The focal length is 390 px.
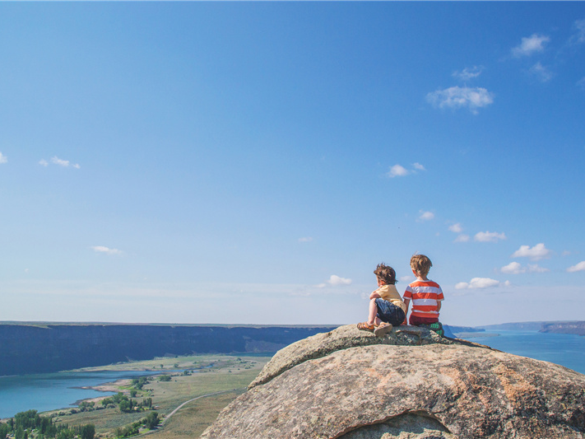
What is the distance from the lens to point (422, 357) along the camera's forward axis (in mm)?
5214

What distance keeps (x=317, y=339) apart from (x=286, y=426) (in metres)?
1.99

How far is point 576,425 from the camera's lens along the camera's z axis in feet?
13.5

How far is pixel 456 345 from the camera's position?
5.58 metres

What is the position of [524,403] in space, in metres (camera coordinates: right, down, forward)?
(2.59, 2.07, 4.24)

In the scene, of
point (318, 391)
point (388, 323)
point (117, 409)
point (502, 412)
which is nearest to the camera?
point (502, 412)

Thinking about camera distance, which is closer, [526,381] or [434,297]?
[526,381]

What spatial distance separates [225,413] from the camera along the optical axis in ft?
19.2

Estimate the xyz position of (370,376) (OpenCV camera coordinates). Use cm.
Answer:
(100, 203, 490)

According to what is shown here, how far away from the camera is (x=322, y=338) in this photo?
249 inches

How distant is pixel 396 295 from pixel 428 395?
1.96m

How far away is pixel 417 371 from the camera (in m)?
4.84

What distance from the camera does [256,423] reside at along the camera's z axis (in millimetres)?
5004

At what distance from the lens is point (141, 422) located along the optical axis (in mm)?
60991

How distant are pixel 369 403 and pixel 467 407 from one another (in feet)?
3.55

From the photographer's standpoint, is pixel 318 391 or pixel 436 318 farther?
pixel 436 318

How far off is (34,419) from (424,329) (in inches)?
3161

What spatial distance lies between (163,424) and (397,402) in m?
67.7

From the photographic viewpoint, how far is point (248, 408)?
5577 millimetres

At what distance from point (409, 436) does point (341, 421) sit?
761mm

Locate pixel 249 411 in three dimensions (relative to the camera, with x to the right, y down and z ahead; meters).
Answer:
(-0.60, 2.74, 5.47)

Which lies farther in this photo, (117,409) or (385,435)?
(117,409)

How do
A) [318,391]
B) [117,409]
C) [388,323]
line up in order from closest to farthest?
[318,391]
[388,323]
[117,409]
